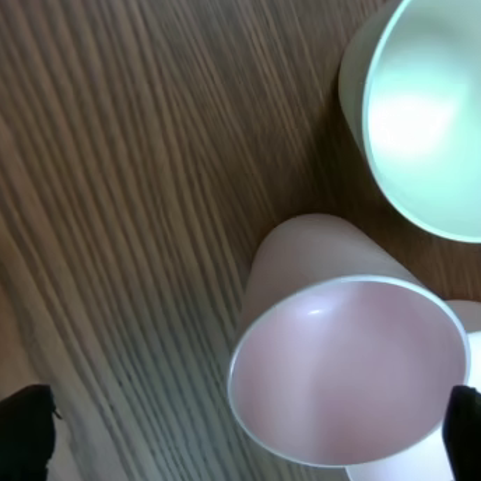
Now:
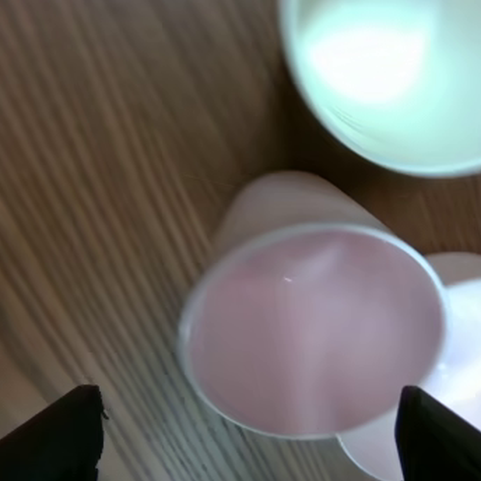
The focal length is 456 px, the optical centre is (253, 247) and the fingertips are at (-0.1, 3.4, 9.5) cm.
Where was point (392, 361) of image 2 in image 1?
[407, 403]
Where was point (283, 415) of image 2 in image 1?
[304, 444]
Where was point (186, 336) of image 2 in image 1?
[232, 366]
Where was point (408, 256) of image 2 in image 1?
[440, 309]
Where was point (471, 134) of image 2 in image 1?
out of view
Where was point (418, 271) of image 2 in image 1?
[447, 324]
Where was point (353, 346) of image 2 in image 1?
[370, 384]
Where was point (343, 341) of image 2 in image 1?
[360, 380]
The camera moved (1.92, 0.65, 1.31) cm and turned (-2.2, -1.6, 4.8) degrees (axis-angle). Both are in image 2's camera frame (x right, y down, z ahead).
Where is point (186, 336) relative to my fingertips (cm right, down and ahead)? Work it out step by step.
In image 1: (232, 366)
Lens distortion: small
Corrected for the turn = (232, 366) rotated by (2.2, 1.6, -4.8) degrees = (254, 348)
Disparity in x = 254 - 186 = 68 px
Pixels from centre = 254 - 253 = 1 px
Depth = (focal length × move right - pixels from centre × move ahead) / disparity = (456 × 1.92 - 1 × 1.31) / 68 = (875.52 - 1.31) / 68 = 874.21 / 68 = 12.9 cm
Right of the camera = (x - centre x) × depth / focal length = (186 - 253) × 12.9 / 456 = -1.9 cm
Down from the camera = (y - centre y) × depth / focal length = (336 - 247) × 12.9 / 456 = 2.5 cm
Offset = (right, down, depth) - fingertips = (-1.9, 2.5, 12.9) - (-0.1, 3.4, 9.5) = (-1.8, -0.9, 3.4) cm
Between the fingers? no
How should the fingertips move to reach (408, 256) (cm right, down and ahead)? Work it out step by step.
In image 1: (440, 309)
Lens distortion: small
Corrected for the turn = (440, 309) rotated by (2.2, 1.6, -4.8) degrees = (458, 275)
Disparity in x = 458 - 408 = 50 px
Pixels from centre = 458 - 253 = 205 px
Depth = (focal length × move right - pixels from centre × move ahead) / disparity = (456 × 1.92 - 205 × 1.31) / 50 = (875.52 - 268.55) / 50 = 606.97 / 50 = 12.1 cm
Right of the camera = (x - centre x) × depth / focal length = (408 - 253) × 12.1 / 456 = 4.1 cm
Down from the camera = (y - centre y) × depth / focal length = (256 - 247) × 12.1 / 456 = 0.2 cm
Offset = (right, down, depth) - fingertips = (4.1, 0.2, 12.1) - (-0.1, 3.4, 9.5) = (4.2, -3.2, 2.6) cm
Between the fingers? no
